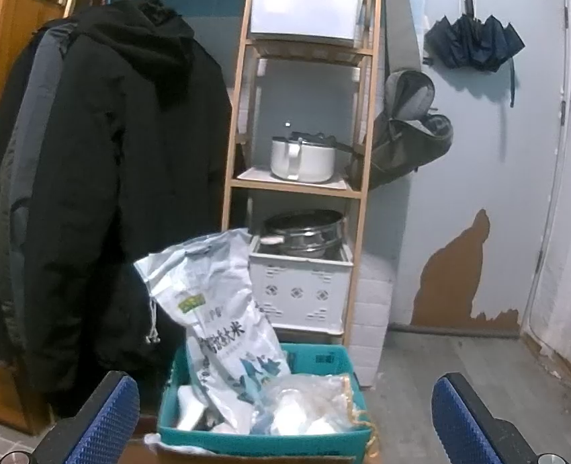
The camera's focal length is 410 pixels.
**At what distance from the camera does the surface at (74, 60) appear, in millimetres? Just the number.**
661

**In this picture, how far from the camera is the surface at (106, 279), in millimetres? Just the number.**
783

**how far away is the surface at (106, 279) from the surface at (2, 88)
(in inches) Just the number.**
19.2

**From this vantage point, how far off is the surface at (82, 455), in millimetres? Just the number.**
72

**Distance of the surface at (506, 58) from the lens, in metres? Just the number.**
1.329

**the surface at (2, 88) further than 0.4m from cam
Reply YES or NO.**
YES

